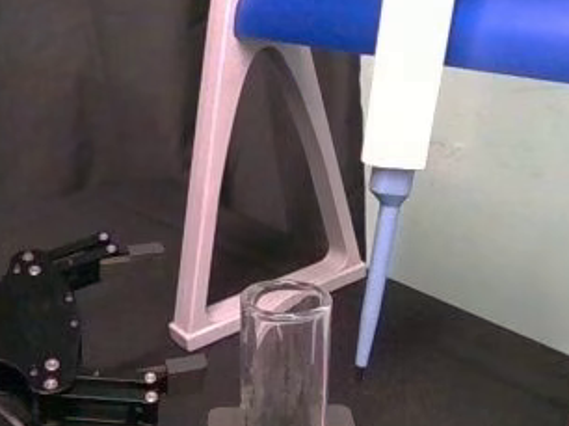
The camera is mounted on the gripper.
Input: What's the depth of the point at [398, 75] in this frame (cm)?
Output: Roughly 31.3 centimetres.
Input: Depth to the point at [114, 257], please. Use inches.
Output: Roughly 14.7 inches.
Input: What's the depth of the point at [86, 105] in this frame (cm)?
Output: Roughly 76.7 centimetres.
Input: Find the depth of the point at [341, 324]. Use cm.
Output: Roughly 53.5 centimetres.
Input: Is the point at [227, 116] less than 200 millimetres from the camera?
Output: No.
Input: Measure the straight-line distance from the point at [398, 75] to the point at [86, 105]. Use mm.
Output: Roughly 526 millimetres.
